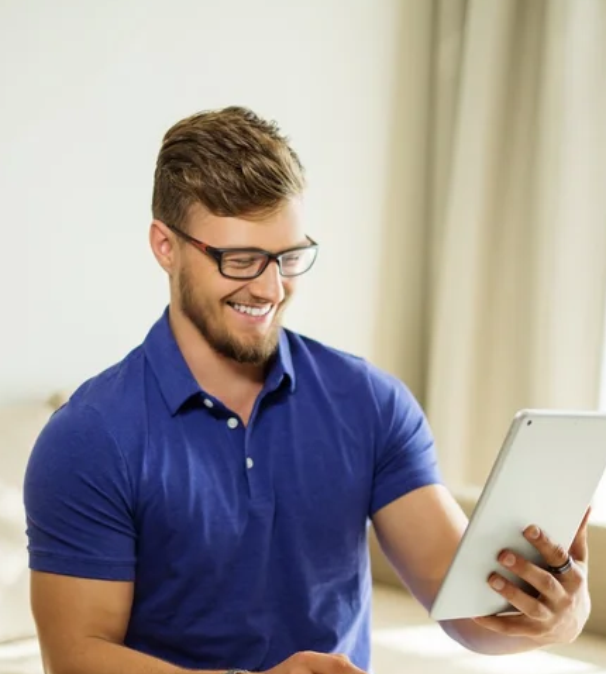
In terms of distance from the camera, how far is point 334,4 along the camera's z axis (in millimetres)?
3627

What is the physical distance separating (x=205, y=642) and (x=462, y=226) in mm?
2423

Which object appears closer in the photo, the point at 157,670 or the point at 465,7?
the point at 157,670

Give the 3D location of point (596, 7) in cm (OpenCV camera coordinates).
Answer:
(85, -95, 356)

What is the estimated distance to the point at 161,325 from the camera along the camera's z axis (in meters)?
1.73

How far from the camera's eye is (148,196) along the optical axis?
3.17 m

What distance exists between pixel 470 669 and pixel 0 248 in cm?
140

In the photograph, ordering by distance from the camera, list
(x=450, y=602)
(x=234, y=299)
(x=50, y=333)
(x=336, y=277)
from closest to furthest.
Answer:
(x=450, y=602) → (x=234, y=299) → (x=50, y=333) → (x=336, y=277)

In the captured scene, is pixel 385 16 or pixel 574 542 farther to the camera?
pixel 385 16

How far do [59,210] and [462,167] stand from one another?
1384 millimetres

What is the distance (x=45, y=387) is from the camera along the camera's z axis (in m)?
2.98

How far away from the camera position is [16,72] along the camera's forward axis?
2862 mm

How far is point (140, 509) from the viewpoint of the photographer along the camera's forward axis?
1586 millimetres

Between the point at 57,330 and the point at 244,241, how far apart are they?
1453 mm

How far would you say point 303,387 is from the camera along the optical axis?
1.75 m

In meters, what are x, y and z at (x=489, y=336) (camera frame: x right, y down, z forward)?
(0.60, 0.00, 3.93)

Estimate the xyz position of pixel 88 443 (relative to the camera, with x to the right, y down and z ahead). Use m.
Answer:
(-0.27, 0.14, 1.57)

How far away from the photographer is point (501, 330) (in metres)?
3.90

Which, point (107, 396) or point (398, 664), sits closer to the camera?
point (107, 396)

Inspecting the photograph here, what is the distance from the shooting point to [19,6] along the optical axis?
2.85 meters

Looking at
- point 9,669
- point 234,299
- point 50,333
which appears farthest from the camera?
point 50,333

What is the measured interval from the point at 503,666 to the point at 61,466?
1.31 m

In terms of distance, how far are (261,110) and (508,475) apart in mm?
2301
